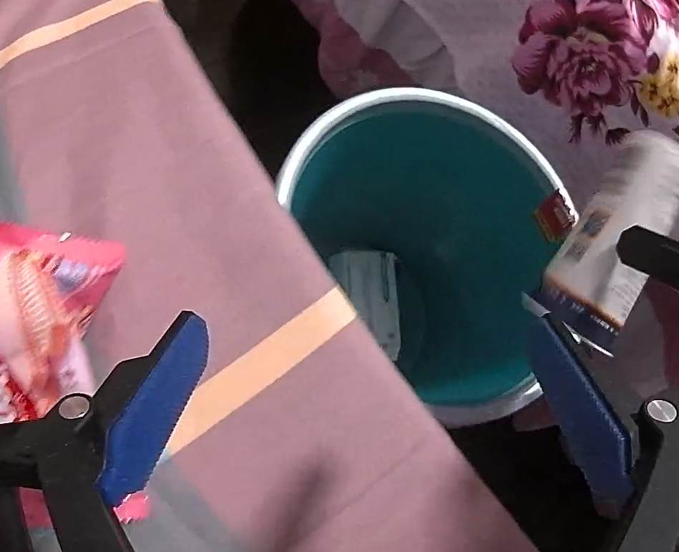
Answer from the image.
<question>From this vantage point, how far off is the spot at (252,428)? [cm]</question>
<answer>16 centimeters</answer>
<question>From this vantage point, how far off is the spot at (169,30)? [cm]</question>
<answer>20 centimeters</answer>
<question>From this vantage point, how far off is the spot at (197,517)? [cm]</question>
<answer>15 centimeters</answer>
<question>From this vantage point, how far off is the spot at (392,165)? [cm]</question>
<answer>37 centimeters</answer>
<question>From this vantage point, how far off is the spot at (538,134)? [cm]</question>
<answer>37 centimeters</answer>
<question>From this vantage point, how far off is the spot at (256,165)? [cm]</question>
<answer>20 centimeters</answer>
